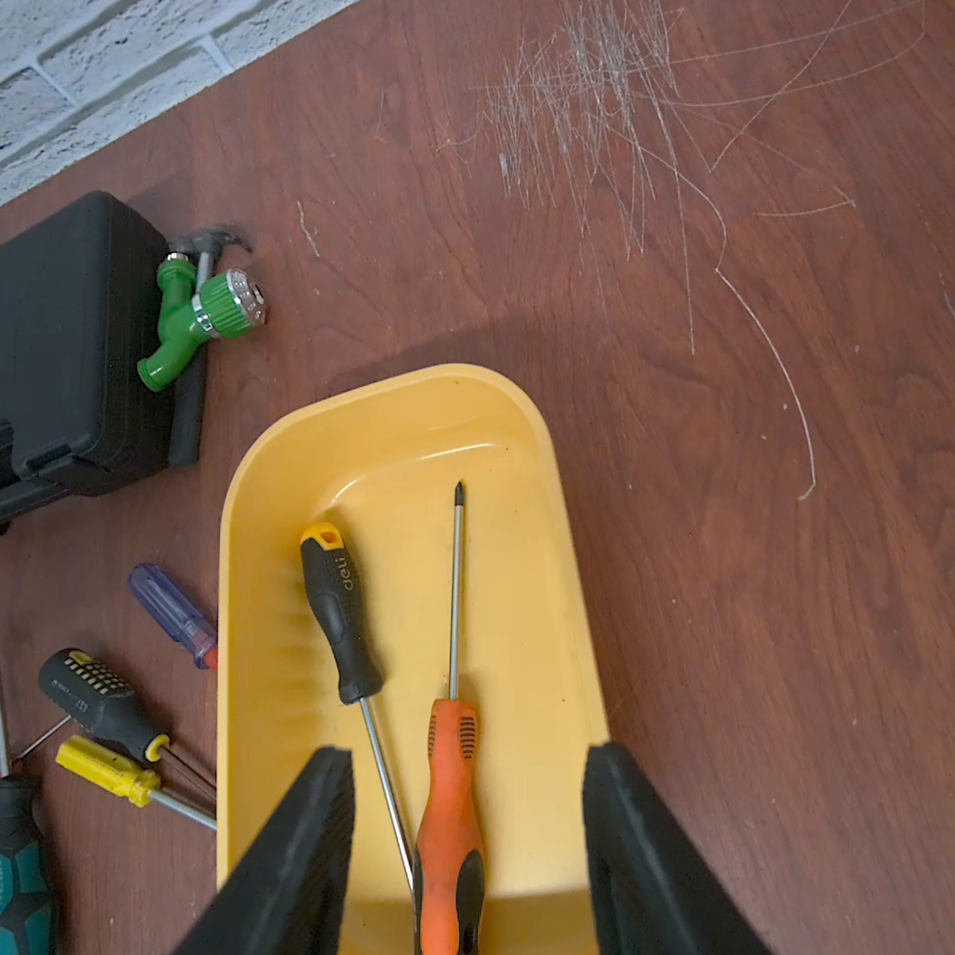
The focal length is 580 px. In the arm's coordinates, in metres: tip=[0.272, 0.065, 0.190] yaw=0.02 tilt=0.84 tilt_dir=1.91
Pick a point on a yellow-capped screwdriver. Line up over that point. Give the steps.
Yellow-capped screwdriver: at (89, 759)
Going straight down, the gripper lands at: (587, 716)
Error right in the picture ≈ -0.293 m
Error up in the picture ≈ -0.035 m
Picture right, in the arm's axes = (cos(yaw), sin(yaw)) = (cos(0.02), sin(0.02)) = (1.000, 0.020)
Picture up, in the arm's axes = (-sin(yaw), cos(yaw)) = (-0.020, 1.000)
Move = error right × picture right + error up × picture up = -0.293 × (1.000, 0.020) + (-0.035) × (-0.020, 1.000) = (-0.292, -0.041) m
Goal = tip + move = (0.272, 0.065) + (-0.292, -0.041) = (-0.020, 0.024) m
Distance to move = √((-0.292)² + (-0.041)²) = 0.295 m
Already lined up (within 0.02 m)? 0.295 ≥ 0.02, so no
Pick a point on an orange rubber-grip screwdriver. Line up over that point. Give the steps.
Orange rubber-grip screwdriver: at (451, 878)
Going straight down, the gripper lands at: (587, 716)
Error right in the picture ≈ -0.067 m
Error up in the picture ≈ -0.065 m
Picture right, in the arm's axes = (cos(yaw), sin(yaw)) = (cos(0.02), sin(0.02)) = (1.000, 0.020)
Picture up, in the arm's axes = (-sin(yaw), cos(yaw)) = (-0.020, 1.000)
Move = error right × picture right + error up × picture up = -0.067 × (1.000, 0.020) + (-0.065) × (-0.020, 1.000) = (-0.066, -0.066) m
Goal = tip + move = (0.272, 0.065) + (-0.066, -0.066) = (0.206, -0.001) m
Distance to move = √((-0.066)² + (-0.066)²) = 0.093 m
Already lined up (within 0.02 m)? 0.093 ≥ 0.02, so no
